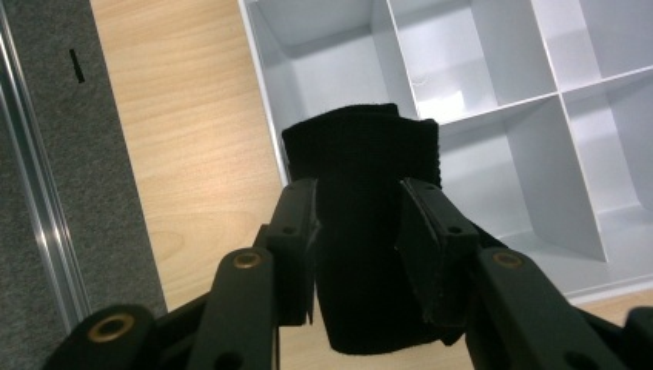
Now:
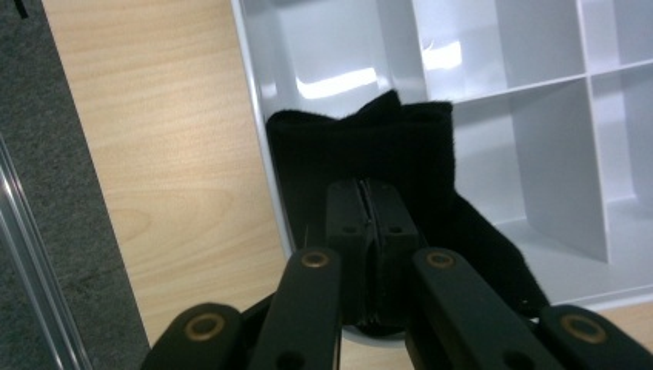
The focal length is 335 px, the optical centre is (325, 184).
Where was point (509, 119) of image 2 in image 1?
[504, 138]
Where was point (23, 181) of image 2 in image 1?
[70, 225]
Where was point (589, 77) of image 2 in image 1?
[560, 94]
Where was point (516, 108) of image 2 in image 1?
[509, 128]
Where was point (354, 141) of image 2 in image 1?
moved
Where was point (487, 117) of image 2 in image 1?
[483, 138]
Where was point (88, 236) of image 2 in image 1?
[124, 277]
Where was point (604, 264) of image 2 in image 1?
[603, 263]
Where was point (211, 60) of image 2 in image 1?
[237, 101]
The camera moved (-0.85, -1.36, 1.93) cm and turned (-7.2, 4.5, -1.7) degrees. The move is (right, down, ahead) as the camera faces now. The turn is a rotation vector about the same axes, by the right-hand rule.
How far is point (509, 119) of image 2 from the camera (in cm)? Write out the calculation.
In image 1: (504, 138)
Lens distortion: small
With the camera's turn undone = (504, 138) rotated by (7.2, -4.5, 1.7) degrees = (477, 102)
Shift in x = 477 - 509 = -32 px
Pixels from centre = 477 - 325 = 152 px
Depth = (focal length · move right - pixels from centre · move ahead) / shift = (335 · (-0.85) - 152 · 1.93) / (-32) = (-284.75 - 293.36) / (-32) = -578.11 / (-32) = 18.1 cm
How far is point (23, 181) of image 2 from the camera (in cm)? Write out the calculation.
In image 1: (70, 225)
Lens distortion: small
With the camera's turn undone = (70, 225) rotated by (7.2, -4.5, 1.7) degrees = (27, 176)
Shift in y = 176 - 181 = -5 px, too small to triangulate
Depth by eye ≈ 83.2 cm
